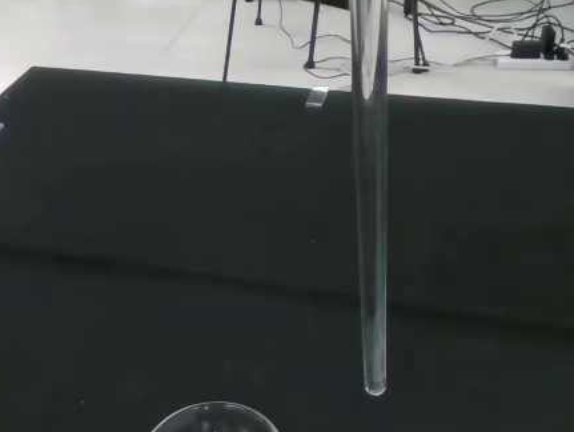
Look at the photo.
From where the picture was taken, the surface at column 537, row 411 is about 51 cm away.
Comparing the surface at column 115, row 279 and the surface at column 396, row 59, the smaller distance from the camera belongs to the surface at column 115, row 279.
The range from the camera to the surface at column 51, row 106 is 85 cm.
